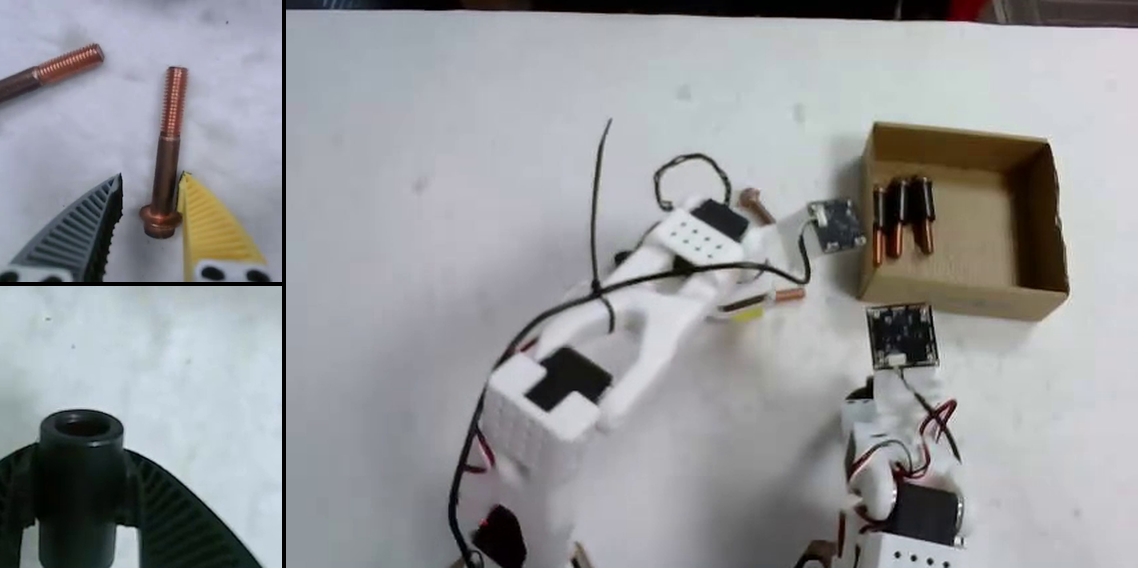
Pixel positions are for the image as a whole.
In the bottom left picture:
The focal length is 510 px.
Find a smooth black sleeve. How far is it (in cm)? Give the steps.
Location: (82, 523)
Edge pixels: (34, 494), (138, 494)
Apparent span = 138 − 34 = 104 px
Physical span ≈ 2.5 cm
Depth = focal length × physical span ÷ apparent span = 510 × 2.5 ÷ 104 = 12.3 cm
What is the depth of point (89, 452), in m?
0.110
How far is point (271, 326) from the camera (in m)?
0.158
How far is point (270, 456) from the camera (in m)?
0.151
